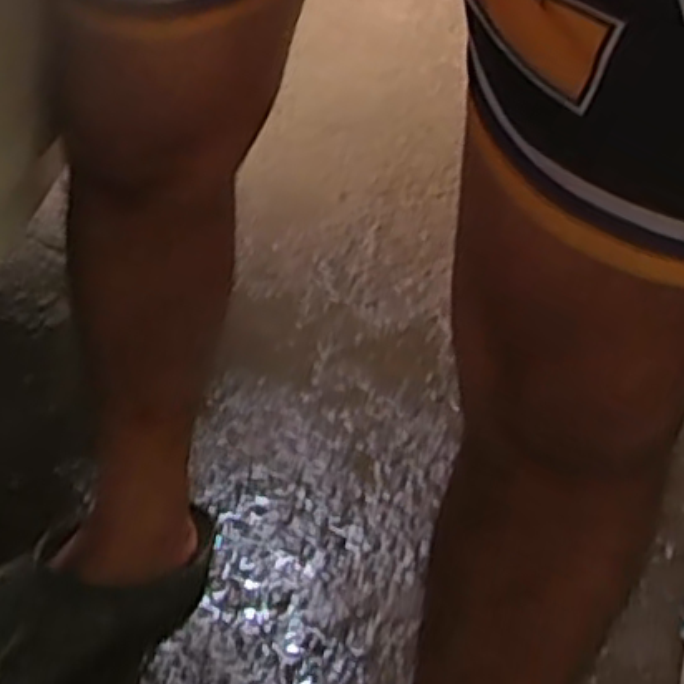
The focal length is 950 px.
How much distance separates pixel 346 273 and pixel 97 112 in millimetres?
729

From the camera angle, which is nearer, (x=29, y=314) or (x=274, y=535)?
(x=274, y=535)

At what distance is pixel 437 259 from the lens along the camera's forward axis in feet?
4.061

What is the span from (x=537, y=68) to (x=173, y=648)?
0.591 metres

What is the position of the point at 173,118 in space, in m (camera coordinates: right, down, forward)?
(-0.087, -0.116, 0.485)

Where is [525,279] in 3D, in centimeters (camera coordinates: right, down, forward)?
(8.0, -2.7, 40.7)

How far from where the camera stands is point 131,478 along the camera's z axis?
0.771m

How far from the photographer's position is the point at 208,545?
849mm

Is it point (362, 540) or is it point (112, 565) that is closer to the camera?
point (112, 565)

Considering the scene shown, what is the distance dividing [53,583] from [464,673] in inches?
14.56

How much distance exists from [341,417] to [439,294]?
0.835 feet

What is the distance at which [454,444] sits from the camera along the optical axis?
100.6 cm

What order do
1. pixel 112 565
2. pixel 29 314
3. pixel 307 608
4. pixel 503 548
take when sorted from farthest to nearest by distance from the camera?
pixel 29 314 > pixel 307 608 > pixel 112 565 > pixel 503 548

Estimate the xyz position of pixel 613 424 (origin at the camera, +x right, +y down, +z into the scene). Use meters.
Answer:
(0.121, 0.036, 0.424)

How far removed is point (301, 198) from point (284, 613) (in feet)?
2.156

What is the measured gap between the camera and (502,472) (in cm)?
46.3

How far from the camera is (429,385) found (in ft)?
3.521

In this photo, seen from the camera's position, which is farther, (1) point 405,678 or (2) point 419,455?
(2) point 419,455

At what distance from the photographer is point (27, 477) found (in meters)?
0.915

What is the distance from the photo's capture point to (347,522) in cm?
91.5

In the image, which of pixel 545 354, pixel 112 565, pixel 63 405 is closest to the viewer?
pixel 545 354

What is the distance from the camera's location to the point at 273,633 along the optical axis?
81.3cm

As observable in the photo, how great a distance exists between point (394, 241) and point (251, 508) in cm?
49.1
